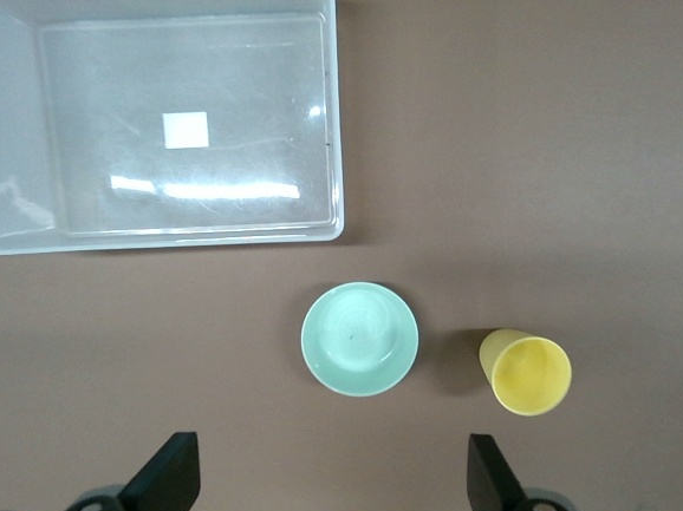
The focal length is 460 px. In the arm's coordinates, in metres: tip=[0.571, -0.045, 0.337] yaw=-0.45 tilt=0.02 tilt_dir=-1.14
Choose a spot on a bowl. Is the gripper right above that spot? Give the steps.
Bowl: at (359, 339)
Spot straight below the gripper: (349, 314)
Gap right in the image ≈ 0.011 m
Gap up in the image ≈ -0.029 m
Image right, in the arm's axes = (cos(yaw), sin(yaw)) = (cos(-0.45), sin(-0.45)) = (0.900, -0.435)
Image up, in the arm's axes = (-sin(yaw), cos(yaw)) = (0.435, 0.900)
Move = gap right × image right + gap up × image up = 0.011 × (0.900, -0.435) + (-0.029) × (0.435, 0.900) = (-0.003, -0.031) m
Target = tip + move = (0.571, -0.045) + (-0.003, -0.031) = (0.568, -0.076) m
Length of the move = √((-0.003)² + (-0.031)²) = 0.031 m
Lined up (within 0.02 m)? 0.031 ≥ 0.02, so no
